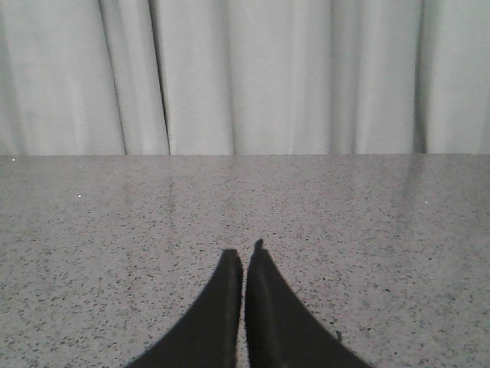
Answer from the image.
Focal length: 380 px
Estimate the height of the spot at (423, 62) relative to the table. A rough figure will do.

It's 14 cm up.

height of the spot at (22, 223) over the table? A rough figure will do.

Its height is 0 cm.

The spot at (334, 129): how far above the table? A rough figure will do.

It's 4 cm up.

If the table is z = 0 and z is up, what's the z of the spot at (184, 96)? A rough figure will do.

Its height is 9 cm.

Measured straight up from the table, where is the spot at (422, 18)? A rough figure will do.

It's 20 cm up.

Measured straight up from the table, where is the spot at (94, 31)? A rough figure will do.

Its height is 19 cm.

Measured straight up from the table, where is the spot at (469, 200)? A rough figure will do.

Its height is 0 cm.

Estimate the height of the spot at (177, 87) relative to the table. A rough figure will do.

Its height is 11 cm.

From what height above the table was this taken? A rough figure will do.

It's 18 cm up.

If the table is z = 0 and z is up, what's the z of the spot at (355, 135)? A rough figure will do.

It's 3 cm up.

